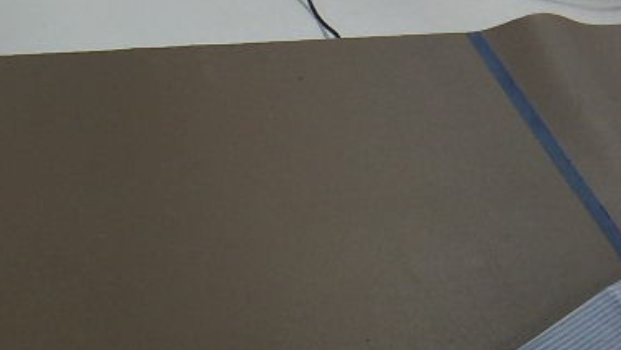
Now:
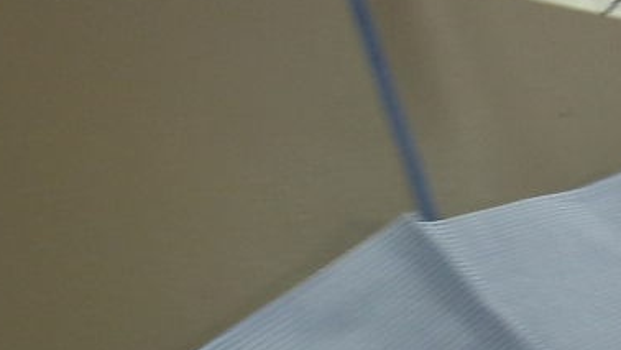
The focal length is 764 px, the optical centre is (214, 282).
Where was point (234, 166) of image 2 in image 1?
[452, 257]
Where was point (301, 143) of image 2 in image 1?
[499, 221]
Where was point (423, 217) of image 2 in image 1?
out of view
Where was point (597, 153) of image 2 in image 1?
out of view
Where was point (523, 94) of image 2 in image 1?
out of view
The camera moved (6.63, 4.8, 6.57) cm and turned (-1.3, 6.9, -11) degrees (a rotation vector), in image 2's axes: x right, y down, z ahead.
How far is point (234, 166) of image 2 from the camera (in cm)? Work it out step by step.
Match in image 1: (452, 257)
Lens distortion: small
Without the rotation = (452, 257) rotated by (1.3, -6.9, 11) degrees = (357, 277)
Shift in x = 357 − 234 = 123 px
Pixels from centre = 357 − 214 = 143 px
Depth = (focal length × move right − pixels from centre × move ahead) ÷ shift = (764 × 6.63 − 143 × 6.57) ÷ 123 = (5065.32 − 939.51) ÷ 123 = 4125.81 ÷ 123 = 33.5 cm
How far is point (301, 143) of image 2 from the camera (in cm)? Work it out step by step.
Match in image 1: (499, 221)
Lens distortion: small
Without the rotation = (499, 221) rotated by (1.3, -6.9, 11) degrees = (407, 251)
Shift in y = 251 − 143 = 108 px
Pixels from centre = 251 − 282 = -31 px
Depth = (focal length × move down − pixels from centre × move ahead) ÷ shift = (764 × 4.8 − (-31) × 6.57) ÷ 108 = (3667.2 − (-203.67)) ÷ 108 = 3870.87 ÷ 108 = 35.8 cm
